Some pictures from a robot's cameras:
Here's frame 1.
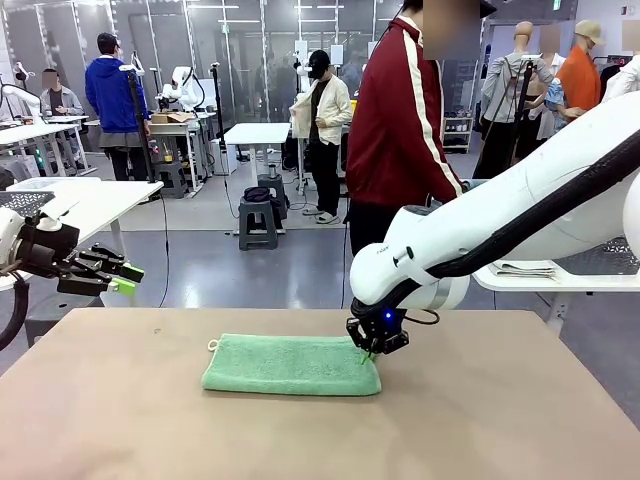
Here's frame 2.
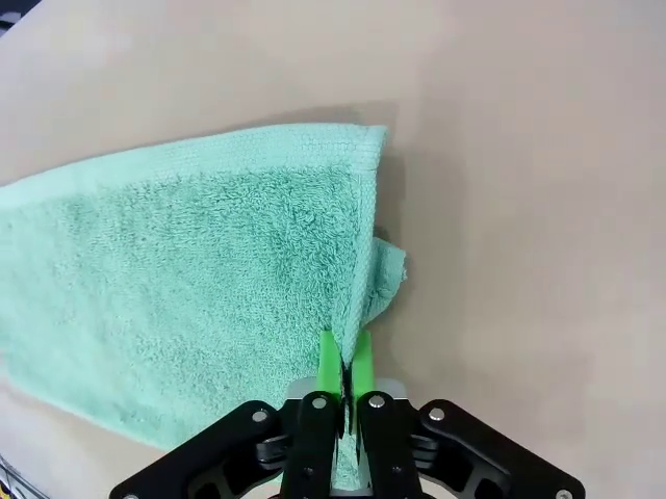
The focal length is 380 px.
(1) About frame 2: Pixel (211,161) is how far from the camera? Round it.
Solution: 14 cm
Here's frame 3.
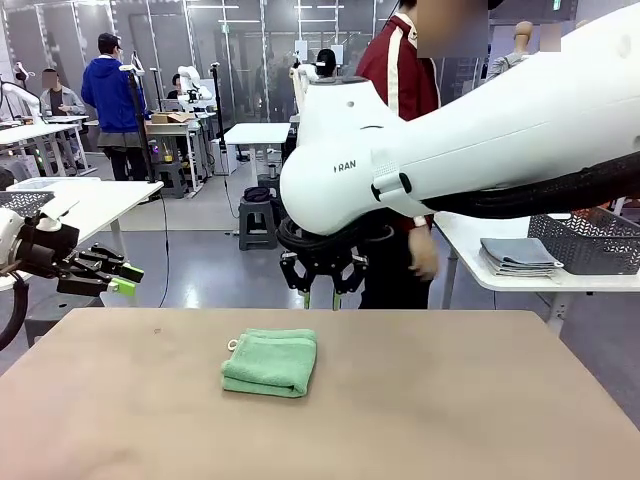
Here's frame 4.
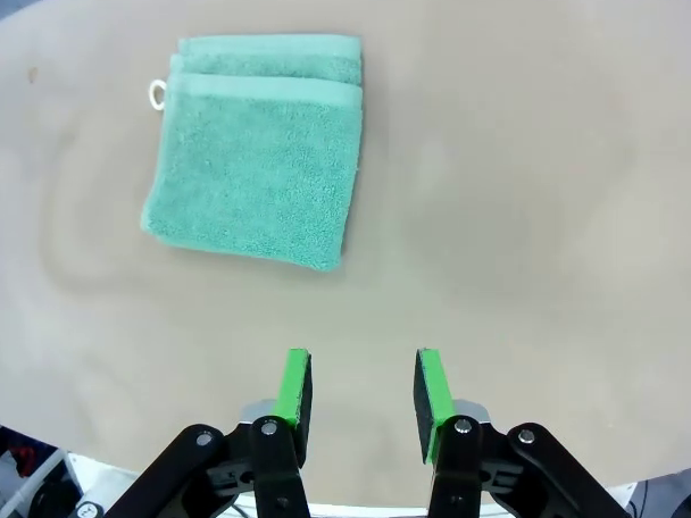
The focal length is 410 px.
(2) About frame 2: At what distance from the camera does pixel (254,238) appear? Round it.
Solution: 15 cm
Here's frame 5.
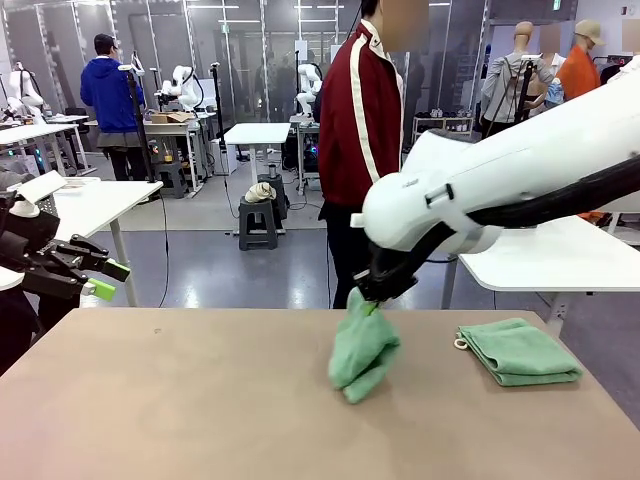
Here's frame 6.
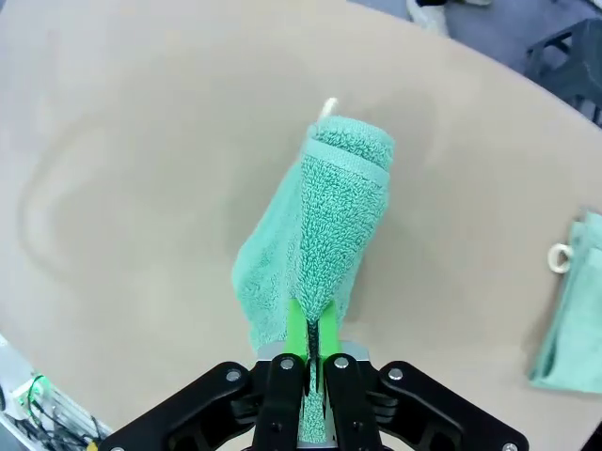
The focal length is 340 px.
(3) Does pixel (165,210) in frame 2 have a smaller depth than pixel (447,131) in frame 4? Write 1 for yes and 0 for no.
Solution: 1
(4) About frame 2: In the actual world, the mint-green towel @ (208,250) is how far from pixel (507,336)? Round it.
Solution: 14 cm
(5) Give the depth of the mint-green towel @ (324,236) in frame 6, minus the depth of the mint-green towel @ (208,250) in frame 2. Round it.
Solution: -2 cm
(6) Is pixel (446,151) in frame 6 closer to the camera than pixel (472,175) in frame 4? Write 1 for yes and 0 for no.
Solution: 1
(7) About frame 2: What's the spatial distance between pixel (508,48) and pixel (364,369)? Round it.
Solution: 13 cm
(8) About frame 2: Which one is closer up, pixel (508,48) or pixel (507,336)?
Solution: pixel (508,48)
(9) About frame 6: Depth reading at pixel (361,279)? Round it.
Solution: 31 cm
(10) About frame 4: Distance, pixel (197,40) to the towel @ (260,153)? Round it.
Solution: 13 cm
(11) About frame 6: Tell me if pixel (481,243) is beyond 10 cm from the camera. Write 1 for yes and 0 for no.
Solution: 1
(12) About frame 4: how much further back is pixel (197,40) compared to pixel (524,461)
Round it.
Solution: 24 cm
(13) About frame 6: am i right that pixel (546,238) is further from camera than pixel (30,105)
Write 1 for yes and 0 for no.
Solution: 0
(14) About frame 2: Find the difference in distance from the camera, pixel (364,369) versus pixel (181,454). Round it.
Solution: 4 cm
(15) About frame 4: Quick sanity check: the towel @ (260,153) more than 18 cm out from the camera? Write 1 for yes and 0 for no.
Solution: 1
